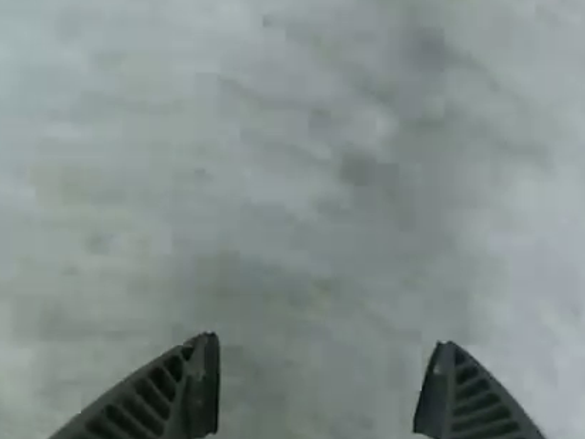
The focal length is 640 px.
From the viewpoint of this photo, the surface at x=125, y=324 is thirteen centimetres away.
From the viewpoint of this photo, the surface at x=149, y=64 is fourteen centimetres away.
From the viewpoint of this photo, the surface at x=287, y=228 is fourteen centimetres away.
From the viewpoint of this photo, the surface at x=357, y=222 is fourteen centimetres away.
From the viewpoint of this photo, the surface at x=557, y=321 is fifteen centimetres away.
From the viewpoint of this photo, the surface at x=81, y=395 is thirteen centimetres away.
